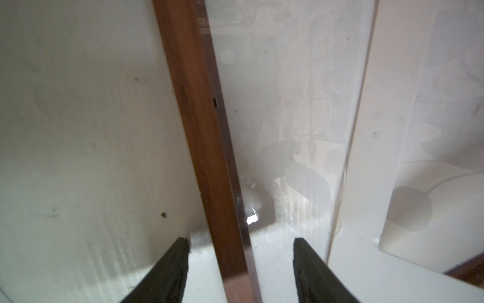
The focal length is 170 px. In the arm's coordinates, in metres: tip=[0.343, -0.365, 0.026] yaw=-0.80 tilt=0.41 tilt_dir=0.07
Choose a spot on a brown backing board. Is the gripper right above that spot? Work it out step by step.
Brown backing board: pixel (229, 224)
Going straight down, the gripper lands at: (240, 248)
Offset right in the image ≈ -0.007 m
Offset up in the image ≈ 0.017 m
Image right, in the arm's axes = (cos(yaw), sin(yaw)) = (cos(-0.80), sin(-0.80)) = (0.697, -0.717)
Image up, in the arm's axes = (-sin(yaw), cos(yaw)) = (0.717, 0.697)
Move = offset right * image right + offset up * image up = -0.007 * (0.697, -0.717) + 0.017 * (0.717, 0.697) = (0.007, 0.017) m
New position = tip + move = (0.343, -0.365) + (0.007, 0.017) = (0.350, -0.348) m
Distance to move = sqrt(0.007^2 + 0.017^2) = 0.018 m
Lined up (within 0.02 m)? 0.018 < 0.02, so yes
